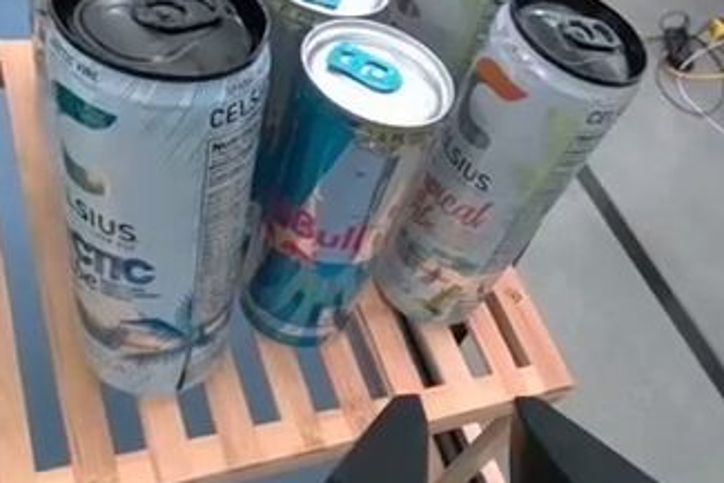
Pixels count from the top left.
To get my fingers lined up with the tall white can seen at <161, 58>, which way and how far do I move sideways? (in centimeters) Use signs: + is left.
7.4
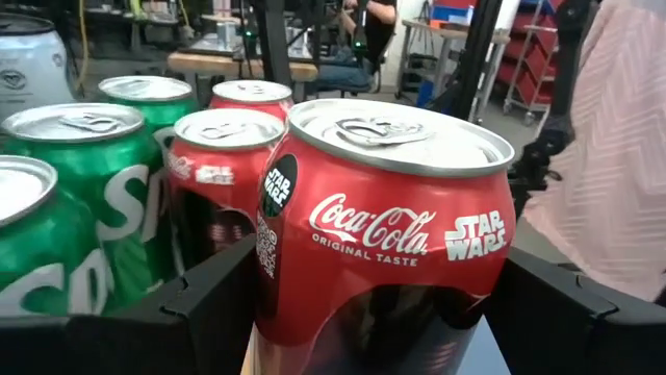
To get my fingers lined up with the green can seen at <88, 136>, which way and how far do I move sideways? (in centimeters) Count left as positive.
11.9
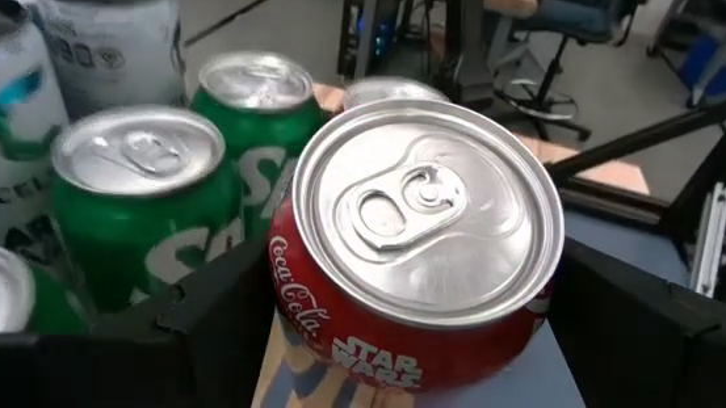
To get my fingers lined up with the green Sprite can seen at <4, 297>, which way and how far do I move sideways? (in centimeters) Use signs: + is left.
10.1
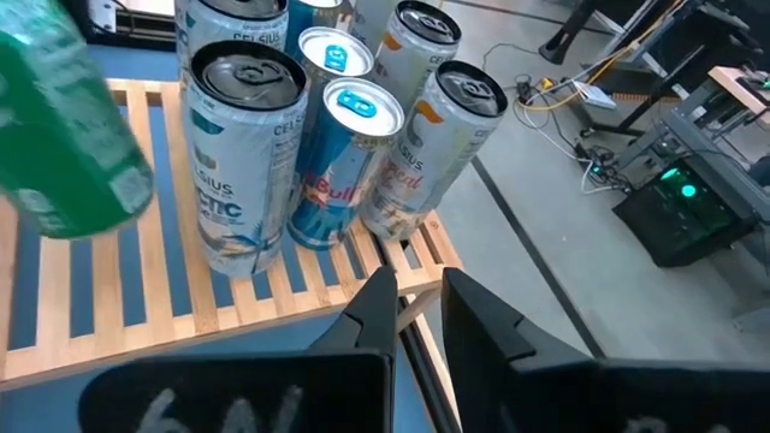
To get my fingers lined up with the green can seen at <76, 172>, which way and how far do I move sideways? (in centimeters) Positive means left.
16.3
